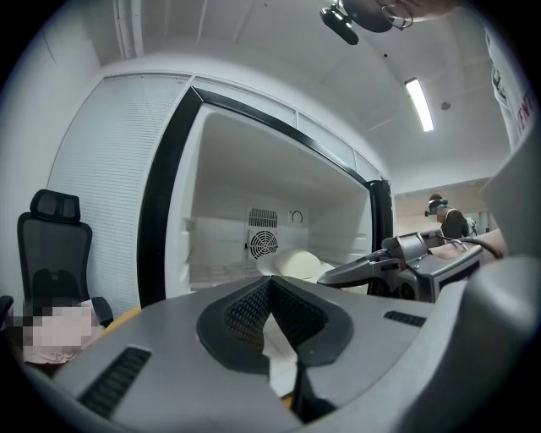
Query: Tell me the distance from the viewpoint to the spot at 337,102.
Result: 166.0 centimetres or so.
Query: Would the point near 296,260 be more than 7.4 centimetres from the camera in this shot?
Result: Yes
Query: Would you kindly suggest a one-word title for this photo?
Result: Robotics
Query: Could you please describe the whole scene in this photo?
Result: A grey gripper with black textured jaws points towards an open white compartment with a dark frame and a round fan grille on its back wall, with a rounded white object inside. A black office chair stands on the left, and another grey device is on the right. The room has white walls and a bright ceiling light.
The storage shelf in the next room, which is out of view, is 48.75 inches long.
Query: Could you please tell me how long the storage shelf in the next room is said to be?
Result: The storage shelf is said to be 48.75 inches long.
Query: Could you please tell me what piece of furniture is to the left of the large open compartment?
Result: A black office chair
